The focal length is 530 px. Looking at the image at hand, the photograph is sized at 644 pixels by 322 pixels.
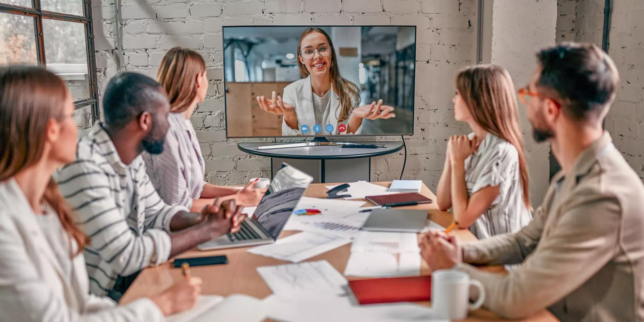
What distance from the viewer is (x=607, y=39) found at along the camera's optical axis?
3.17 metres

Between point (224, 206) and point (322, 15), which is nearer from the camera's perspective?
point (224, 206)

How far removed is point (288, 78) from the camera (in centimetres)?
337

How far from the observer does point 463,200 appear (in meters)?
1.76

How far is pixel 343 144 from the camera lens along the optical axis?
3.41 m

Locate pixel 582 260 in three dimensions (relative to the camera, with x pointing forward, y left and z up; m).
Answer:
(1.02, -0.50, -0.19)

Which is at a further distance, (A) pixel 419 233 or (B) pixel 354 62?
(B) pixel 354 62

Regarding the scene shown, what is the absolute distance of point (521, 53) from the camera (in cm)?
319

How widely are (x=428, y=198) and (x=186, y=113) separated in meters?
1.03

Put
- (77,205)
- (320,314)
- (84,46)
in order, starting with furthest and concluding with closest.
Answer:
(84,46), (77,205), (320,314)

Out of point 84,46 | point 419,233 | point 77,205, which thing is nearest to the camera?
point 77,205

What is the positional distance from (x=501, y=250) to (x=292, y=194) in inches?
26.7

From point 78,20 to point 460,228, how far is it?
2.70 metres

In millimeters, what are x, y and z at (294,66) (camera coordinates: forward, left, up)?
(3357, 170, 598)

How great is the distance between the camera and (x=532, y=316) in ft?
3.49

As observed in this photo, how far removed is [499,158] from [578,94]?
64 centimetres

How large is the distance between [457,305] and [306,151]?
2.27 m

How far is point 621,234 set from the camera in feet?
3.39

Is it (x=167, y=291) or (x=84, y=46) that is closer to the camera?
(x=167, y=291)

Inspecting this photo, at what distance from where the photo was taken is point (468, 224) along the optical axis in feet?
5.56

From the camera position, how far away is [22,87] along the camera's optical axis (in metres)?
0.99

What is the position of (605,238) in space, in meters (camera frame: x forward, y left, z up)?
(1.02, -0.54, -0.15)

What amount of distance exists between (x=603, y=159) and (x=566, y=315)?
1.17 feet
